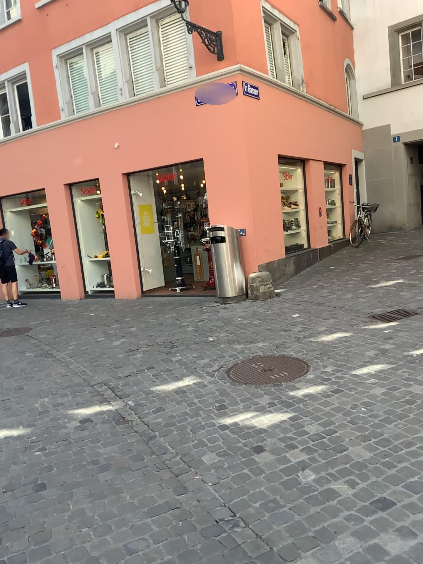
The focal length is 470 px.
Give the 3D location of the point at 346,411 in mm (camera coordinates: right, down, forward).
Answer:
(889, 876, 3123)

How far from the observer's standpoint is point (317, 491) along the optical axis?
2.31 meters

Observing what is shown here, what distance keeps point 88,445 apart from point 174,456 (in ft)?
2.12

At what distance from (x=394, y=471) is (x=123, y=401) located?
2255mm

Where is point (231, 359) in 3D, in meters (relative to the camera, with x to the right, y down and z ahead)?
(0.19, 0.79, 4.71)

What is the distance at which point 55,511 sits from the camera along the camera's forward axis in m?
2.38

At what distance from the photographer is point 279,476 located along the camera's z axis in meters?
2.50

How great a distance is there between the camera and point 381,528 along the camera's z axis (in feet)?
6.57

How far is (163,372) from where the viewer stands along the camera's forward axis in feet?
14.9

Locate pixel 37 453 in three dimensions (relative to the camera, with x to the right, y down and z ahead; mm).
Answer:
(-1136, 1127, 3049)

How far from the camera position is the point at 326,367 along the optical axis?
4.03m

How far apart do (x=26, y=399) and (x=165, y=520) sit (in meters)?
2.41

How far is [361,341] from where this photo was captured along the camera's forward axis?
15.0 feet

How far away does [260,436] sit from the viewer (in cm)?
298

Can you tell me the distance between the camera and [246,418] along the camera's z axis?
3.28 meters

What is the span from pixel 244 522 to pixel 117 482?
2.67 feet
